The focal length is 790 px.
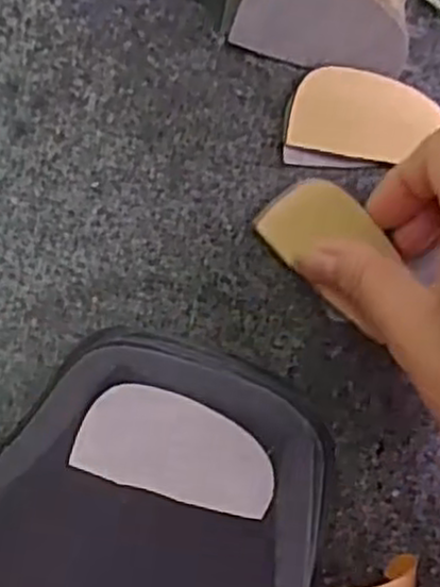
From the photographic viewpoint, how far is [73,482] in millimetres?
266

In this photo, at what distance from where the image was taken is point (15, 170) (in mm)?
310

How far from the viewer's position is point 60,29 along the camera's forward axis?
1.052ft

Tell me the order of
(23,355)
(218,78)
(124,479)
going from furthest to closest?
(218,78)
(23,355)
(124,479)

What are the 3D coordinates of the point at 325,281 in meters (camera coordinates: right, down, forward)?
(0.041, -0.004, 0.310)

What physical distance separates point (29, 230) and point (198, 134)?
0.078 meters

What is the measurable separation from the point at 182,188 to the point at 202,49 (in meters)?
0.057

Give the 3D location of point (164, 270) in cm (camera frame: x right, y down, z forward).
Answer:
(-2.2, -0.9, 31.5)

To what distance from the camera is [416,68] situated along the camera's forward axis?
1.137 ft

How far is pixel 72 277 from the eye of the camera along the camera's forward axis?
0.308 metres

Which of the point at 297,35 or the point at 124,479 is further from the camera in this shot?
the point at 297,35

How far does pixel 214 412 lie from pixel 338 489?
0.075 metres

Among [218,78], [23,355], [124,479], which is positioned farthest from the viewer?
[218,78]

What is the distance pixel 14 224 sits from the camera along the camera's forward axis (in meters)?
0.307

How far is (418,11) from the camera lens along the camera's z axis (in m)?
0.347

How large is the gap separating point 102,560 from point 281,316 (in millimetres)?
119

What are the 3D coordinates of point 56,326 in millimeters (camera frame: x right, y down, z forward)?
(-63, 13, 305)

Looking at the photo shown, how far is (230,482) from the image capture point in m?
0.272

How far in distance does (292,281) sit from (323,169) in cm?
4.8

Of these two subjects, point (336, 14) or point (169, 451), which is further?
point (336, 14)

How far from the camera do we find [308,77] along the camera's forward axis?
33.1cm

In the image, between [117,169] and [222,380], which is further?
[117,169]

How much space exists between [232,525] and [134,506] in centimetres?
3.5
